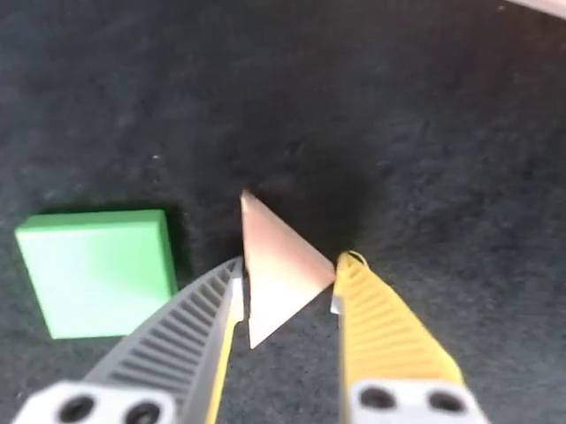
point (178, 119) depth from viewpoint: 9.5cm
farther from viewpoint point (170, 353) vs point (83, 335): point (83, 335)
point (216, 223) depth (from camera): 11.0cm
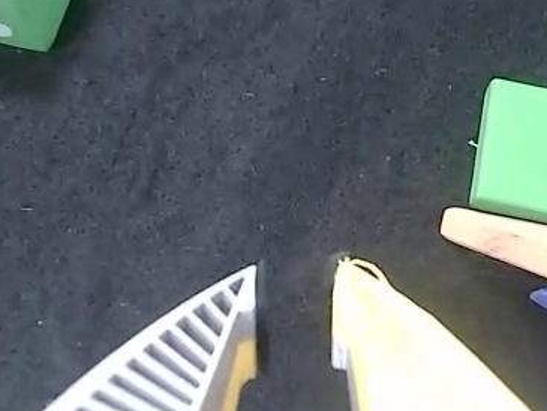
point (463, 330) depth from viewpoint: 16.4cm
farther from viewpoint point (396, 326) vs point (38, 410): point (38, 410)
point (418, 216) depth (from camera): 17.2cm
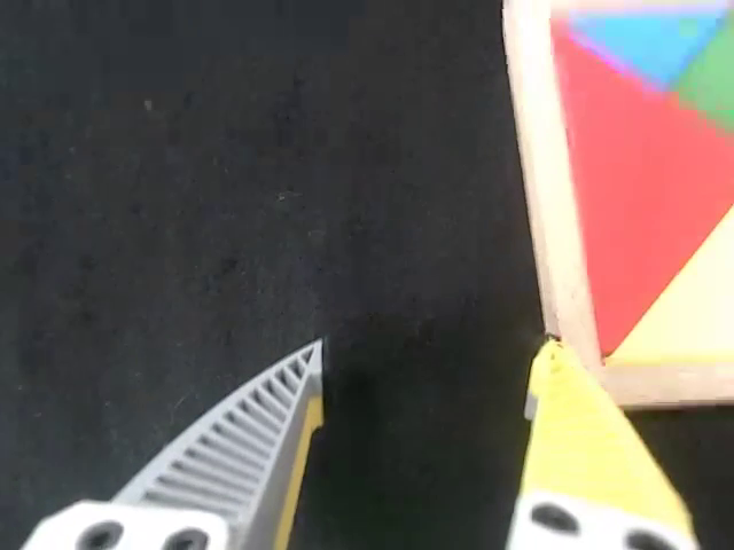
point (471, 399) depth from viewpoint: 13.4cm
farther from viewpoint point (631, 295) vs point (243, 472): point (631, 295)
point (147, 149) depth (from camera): 14.5cm
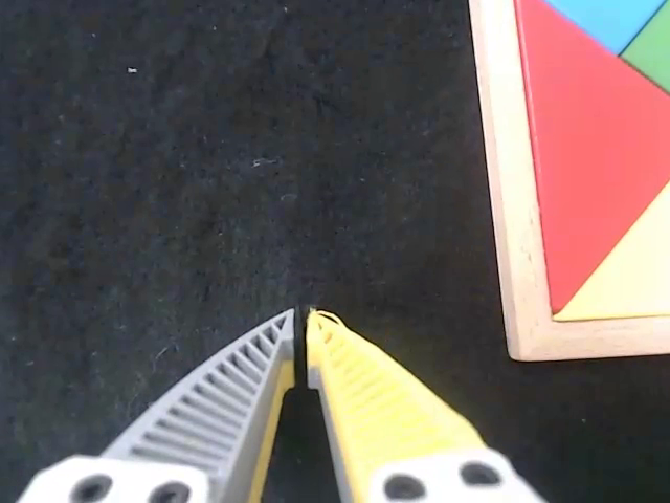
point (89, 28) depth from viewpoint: 14.6cm
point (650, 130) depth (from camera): 13.4cm
